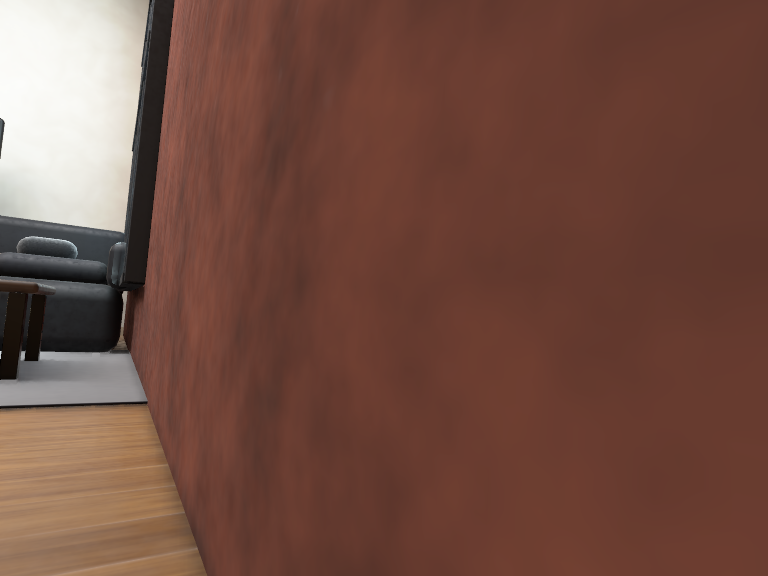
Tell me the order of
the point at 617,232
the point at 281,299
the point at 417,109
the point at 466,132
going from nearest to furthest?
the point at 617,232 < the point at 466,132 < the point at 417,109 < the point at 281,299

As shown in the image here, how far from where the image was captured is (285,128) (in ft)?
1.691

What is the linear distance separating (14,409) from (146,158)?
148.0 cm

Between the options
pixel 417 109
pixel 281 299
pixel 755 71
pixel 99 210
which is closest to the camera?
pixel 755 71

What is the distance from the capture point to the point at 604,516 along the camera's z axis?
15.6 centimetres

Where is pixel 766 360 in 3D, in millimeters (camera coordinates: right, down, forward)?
(103, 19, 122)

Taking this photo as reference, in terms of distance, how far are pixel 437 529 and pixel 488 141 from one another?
7.71 inches

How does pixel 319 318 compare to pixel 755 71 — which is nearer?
pixel 755 71

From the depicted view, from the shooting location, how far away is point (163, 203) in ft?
6.222

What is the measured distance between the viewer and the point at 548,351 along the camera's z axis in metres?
0.182

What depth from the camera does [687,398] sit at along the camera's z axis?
13.7 centimetres

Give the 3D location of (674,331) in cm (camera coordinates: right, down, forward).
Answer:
(9.1, 1.4, 14.2)

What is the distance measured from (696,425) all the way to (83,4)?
6552mm

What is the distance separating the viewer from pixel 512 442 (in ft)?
0.633

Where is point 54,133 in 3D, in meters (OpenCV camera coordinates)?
(-3.424, -1.606, 4.708)

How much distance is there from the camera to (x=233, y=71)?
0.821 meters

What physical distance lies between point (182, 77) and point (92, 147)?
4051 millimetres

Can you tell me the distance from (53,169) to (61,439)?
15.223 ft

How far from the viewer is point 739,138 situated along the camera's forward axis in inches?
5.19

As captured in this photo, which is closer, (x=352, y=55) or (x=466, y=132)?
(x=466, y=132)

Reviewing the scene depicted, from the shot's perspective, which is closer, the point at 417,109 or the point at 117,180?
the point at 417,109

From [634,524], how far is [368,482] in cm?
17.6

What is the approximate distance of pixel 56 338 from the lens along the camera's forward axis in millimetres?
2911
